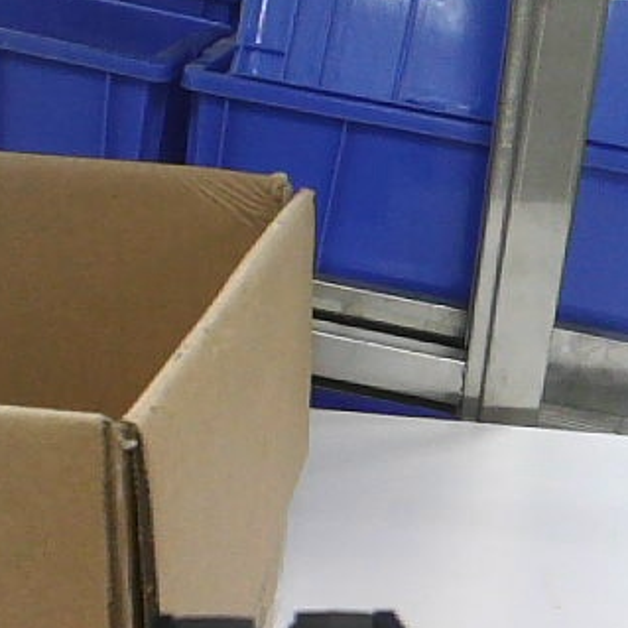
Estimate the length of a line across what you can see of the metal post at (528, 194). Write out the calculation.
Physical size ≈ 6.2 cm
Edge pixels: (489, 188), (572, 201)
Size in pixels = √((572 - 489)² + (201 - 188)²) = 84 px
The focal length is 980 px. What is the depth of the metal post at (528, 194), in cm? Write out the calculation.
Depth = focal length × physical size / size in pixels = 980 × 6.2 / 84 = 72.3 cm
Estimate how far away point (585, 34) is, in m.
0.690
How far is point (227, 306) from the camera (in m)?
0.324
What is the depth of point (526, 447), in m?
0.770
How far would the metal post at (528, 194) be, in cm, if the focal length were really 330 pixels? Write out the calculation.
Depth = focal length × physical size / size in pixels = 330 × 6.2 / 84 = 24.4 cm
